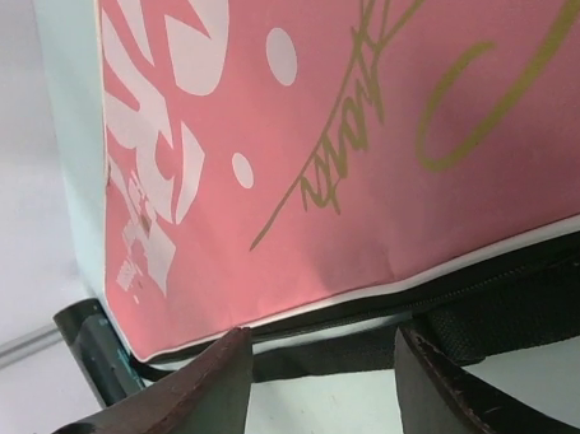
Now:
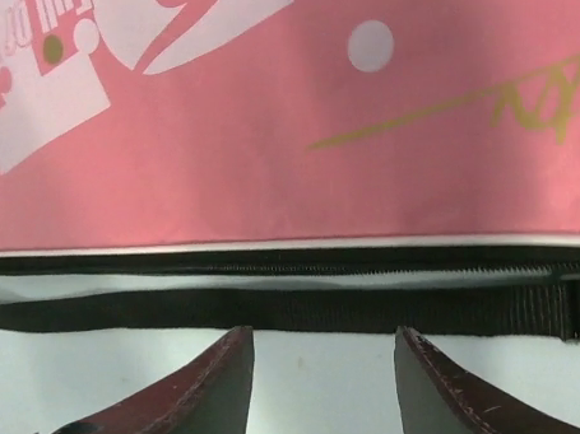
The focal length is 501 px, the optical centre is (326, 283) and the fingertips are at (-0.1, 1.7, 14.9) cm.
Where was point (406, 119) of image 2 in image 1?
[276, 215]
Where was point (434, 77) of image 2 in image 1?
[273, 181]
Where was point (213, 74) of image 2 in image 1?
[199, 214]
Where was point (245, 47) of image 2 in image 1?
[203, 192]
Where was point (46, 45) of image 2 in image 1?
[142, 220]
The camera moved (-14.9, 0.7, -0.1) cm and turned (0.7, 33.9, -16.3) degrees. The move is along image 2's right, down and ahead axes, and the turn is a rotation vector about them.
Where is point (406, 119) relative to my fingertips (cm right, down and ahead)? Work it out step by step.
Same point in image 1: (276, 215)
Lens distortion: small
Without the rotation = (276, 215) rotated by (-0.7, -33.9, 16.3) degrees = (-52, 139)
Shift in x = -52 − 406 = -458 px
Pixels from centre = -52 − 326 = -378 px
Depth = (focal length × move right − pixels from centre × move ahead) ÷ shift = (501 × (-14.9) − (-378) × (-0.1)) ÷ (-458) = (-7464.9 − 37.8) ÷ (-458) = -7502.7 ÷ (-458) = 16.4 cm
Right of the camera = (x − centre x) × depth ÷ focal length = (406 − 326) × 16.4 ÷ 501 = 2.6 cm
Down from the camera = (y − centre y) × depth ÷ focal length = (119 − 283) × 16.4 ÷ 501 = -5.4 cm
From the fingertips = (right, down, depth) − fingertips = (2.6, -5.4, 16.4) − (-0.1, 1.7, 14.9) = (2.7, -7.1, 1.5) cm
Between the fingers? no
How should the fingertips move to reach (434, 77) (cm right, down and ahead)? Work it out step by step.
Same point in image 1: (273, 181)
Lens distortion: small
Without the rotation = (273, 181) rotated by (-0.7, -33.9, 16.3) degrees = (-42, 97)
Shift in x = -42 − 434 = -476 px
Pixels from centre = -42 − 326 = -368 px
Depth = (focal length × move right − pixels from centre × move ahead) ÷ shift = (501 × (-14.9) − (-368) × (-0.1)) ÷ (-476) = (-7464.9 − 36.8) ÷ (-476) = -7501.7 ÷ (-476) = 15.8 cm
Right of the camera = (x − centre x) × depth ÷ focal length = (434 − 326) × 15.8 ÷ 501 = 3.4 cm
Down from the camera = (y − centre y) × depth ÷ focal length = (77 − 283) × 15.8 ÷ 501 = -6.5 cm
From the fingertips = (right, down, depth) − fingertips = (3.4, -6.5, 15.8) − (-0.1, 1.7, 14.9) = (3.5, -8.2, 0.9) cm
Between the fingers? no
